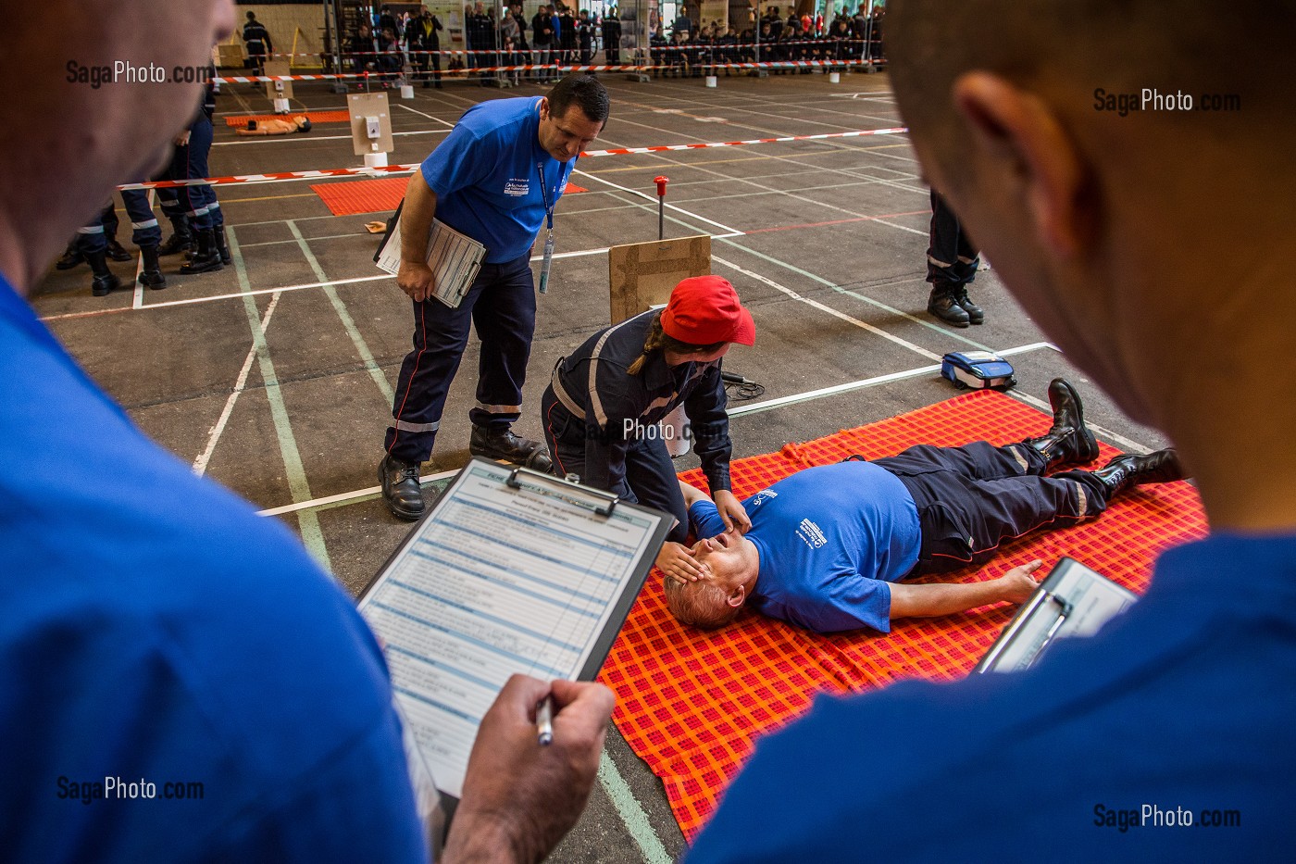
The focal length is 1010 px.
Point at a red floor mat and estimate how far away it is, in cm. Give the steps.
Pixel: (792, 666)
Edges: (621, 733), (1186, 484)
Size in the image = √((1186 − 621)² + (733 − 484)²) = 617 px
Actual size ≈ 184.9 cm
Depth = focal length × actual size / size in the image = 1010 × 184.9 / 617 = 302.7 cm
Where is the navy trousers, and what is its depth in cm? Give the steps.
Pixel: (985, 498)
Edges: (915, 504), (1104, 491)
Size in the image = √((1104 − 915)² + (504 − 491)²) = 189 px
Actual size ≈ 64.2 cm
Depth = focal length × actual size / size in the image = 1010 × 64.2 / 189 = 343.1 cm
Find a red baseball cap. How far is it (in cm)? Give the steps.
Pixel: (706, 313)
Edges: (666, 304), (754, 324)
Size in the image = √((754 − 666)² + (324 − 304)²) = 90 px
Actual size ≈ 27.3 cm
Depth = focal length × actual size / size in the image = 1010 × 27.3 / 90 = 306.4 cm
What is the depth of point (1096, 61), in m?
0.979
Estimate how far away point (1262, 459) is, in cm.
97.1
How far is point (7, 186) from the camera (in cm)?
106.6
